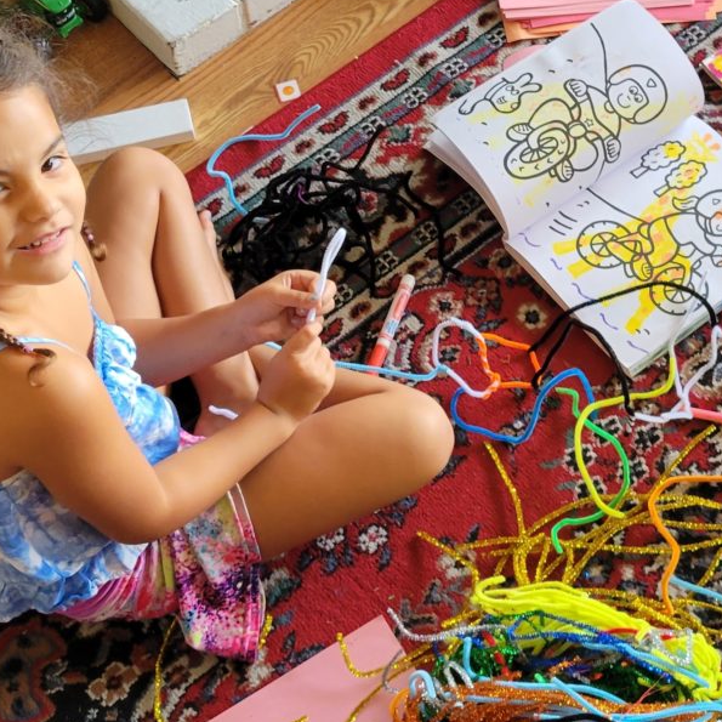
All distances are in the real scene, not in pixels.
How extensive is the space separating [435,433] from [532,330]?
0.22 m

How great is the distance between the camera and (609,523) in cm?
117

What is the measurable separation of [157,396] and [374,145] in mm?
490

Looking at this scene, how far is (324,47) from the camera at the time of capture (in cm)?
150

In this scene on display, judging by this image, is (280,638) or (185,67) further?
(185,67)

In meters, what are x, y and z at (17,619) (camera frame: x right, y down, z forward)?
(-0.32, 0.24, 1.17)

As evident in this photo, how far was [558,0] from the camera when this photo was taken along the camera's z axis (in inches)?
57.9

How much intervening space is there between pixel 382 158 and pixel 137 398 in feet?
1.68

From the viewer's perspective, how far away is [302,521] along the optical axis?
3.65 ft

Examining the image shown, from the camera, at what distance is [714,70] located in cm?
141

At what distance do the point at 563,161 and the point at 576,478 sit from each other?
34 centimetres

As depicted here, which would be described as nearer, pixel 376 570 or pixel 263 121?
pixel 376 570

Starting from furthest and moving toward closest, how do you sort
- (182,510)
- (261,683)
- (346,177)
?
(346,177) → (261,683) → (182,510)

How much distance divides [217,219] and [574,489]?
19.4 inches

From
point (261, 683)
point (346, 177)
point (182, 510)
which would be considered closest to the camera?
point (182, 510)

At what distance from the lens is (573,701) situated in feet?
3.21

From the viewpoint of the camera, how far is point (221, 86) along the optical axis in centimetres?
148

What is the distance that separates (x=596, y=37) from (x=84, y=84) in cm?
58

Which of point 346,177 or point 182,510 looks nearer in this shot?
point 182,510

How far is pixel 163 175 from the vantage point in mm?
1250

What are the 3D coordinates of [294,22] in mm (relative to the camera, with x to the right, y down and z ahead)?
(-79, -407, 1521)

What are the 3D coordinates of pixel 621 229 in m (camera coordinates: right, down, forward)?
(0.28, -0.14, 1.30)

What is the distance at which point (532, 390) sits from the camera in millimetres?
1256
